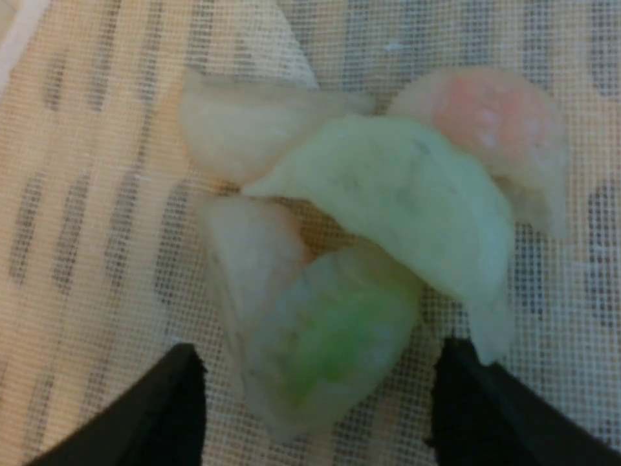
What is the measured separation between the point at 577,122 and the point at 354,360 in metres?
0.07

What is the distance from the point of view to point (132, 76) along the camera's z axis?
0.15 metres

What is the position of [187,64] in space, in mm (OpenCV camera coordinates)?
(-31, -43, 148)

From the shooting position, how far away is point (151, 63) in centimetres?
15.2

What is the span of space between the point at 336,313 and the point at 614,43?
8.4 centimetres

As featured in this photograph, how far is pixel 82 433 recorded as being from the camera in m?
0.08

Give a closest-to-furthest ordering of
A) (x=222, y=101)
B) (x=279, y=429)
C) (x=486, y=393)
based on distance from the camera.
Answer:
(x=486, y=393), (x=279, y=429), (x=222, y=101)

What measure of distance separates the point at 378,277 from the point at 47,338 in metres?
0.09

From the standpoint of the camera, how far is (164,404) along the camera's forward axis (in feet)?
0.29

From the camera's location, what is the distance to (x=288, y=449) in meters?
0.12

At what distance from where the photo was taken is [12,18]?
158 millimetres

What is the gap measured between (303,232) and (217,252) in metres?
0.02

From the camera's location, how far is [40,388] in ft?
0.46

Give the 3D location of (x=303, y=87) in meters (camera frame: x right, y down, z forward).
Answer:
(-0.002, -0.034, 0.137)

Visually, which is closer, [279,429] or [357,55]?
[279,429]

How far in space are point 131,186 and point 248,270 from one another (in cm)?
4.8

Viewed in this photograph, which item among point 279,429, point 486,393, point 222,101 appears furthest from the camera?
point 222,101

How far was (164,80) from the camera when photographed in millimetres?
149

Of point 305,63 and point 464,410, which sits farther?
point 305,63

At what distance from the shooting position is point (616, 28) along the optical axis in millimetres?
128

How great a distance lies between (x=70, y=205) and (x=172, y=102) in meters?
0.04

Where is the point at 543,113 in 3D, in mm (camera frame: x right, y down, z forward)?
(44, -23, 112)
